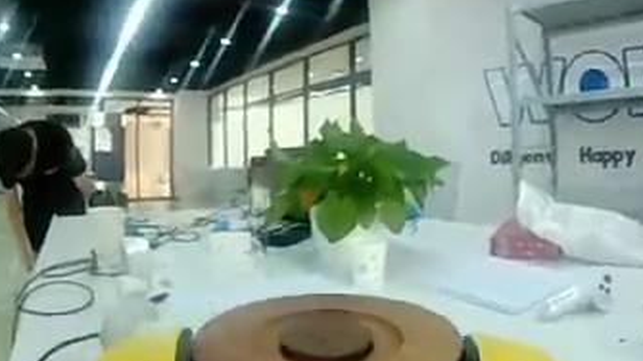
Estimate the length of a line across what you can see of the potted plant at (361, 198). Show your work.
Actual size ≈ 26.8 cm
Opposite edges: (294, 158), (405, 224)
Size in pixels = √((405 − 294)² + (224 − 158)²) = 129 px
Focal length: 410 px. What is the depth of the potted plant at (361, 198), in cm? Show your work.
Distance from the camera = focal length × actual size ÷ size in pixels = 410 × 26.8 ÷ 129 = 85.2 cm
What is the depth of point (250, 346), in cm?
9.1
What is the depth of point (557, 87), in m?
2.557
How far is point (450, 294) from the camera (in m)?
0.603
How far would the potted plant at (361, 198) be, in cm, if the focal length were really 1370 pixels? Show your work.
Distance from the camera = focal length × actual size ÷ size in pixels = 1370 × 26.8 ÷ 129 = 284.6 cm
